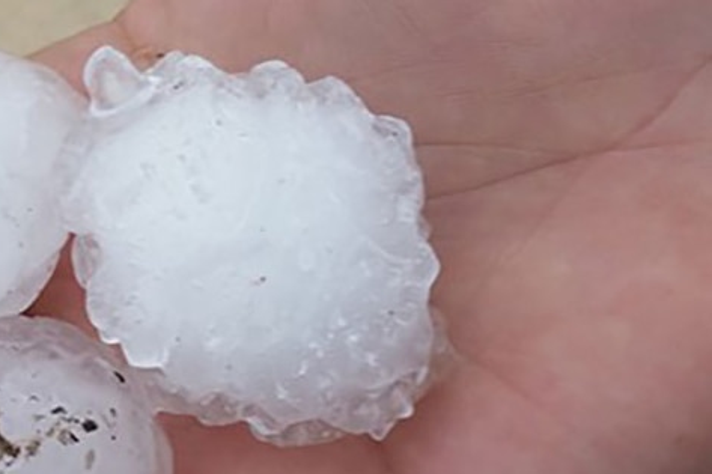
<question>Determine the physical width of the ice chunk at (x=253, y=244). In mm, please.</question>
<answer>About 37 millimeters, judging by the image.</answer>
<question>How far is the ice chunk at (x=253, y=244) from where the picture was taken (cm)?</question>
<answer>Estimated at 27.6 centimeters.</answer>
